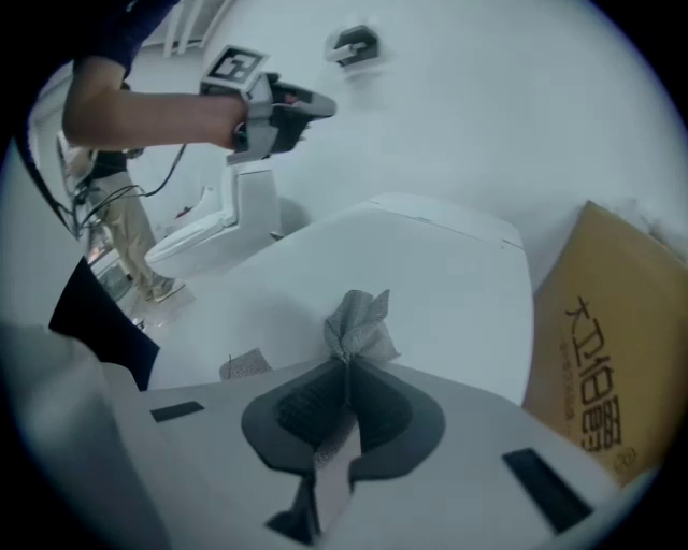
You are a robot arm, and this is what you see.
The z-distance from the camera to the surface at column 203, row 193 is 1152 millimeters.
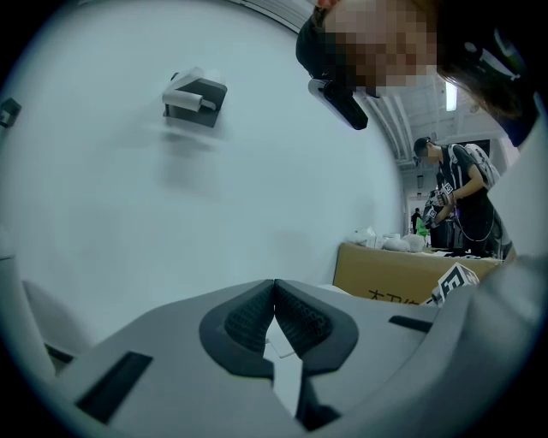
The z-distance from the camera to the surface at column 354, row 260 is 629 millimeters.
